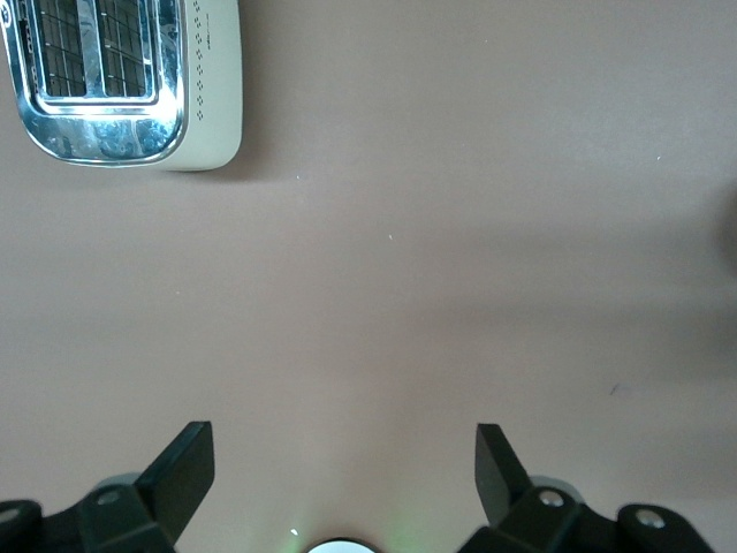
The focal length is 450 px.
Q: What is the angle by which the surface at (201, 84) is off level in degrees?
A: Around 88 degrees.
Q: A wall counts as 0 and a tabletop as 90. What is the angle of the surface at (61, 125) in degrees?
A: Around 89 degrees.
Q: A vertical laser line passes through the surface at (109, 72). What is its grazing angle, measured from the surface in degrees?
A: Around 24 degrees.
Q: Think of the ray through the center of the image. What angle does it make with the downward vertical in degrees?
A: Around 12 degrees.
